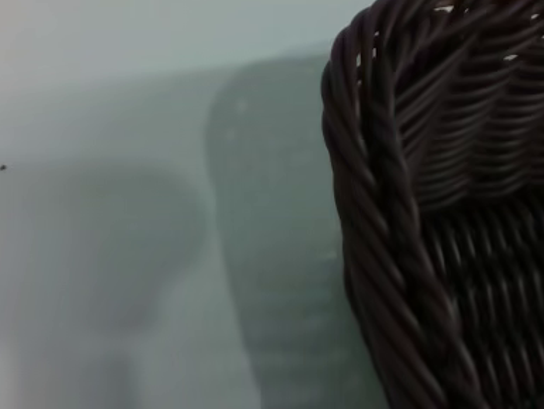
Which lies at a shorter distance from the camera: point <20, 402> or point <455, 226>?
Looks like point <20, 402>.
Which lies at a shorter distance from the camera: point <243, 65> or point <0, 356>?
Looks like point <0, 356>.
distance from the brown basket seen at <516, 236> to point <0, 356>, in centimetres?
Approximately 18.4 cm.
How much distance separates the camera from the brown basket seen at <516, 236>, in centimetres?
The camera is 31.7 cm from the brown basket seen at <516, 236>.
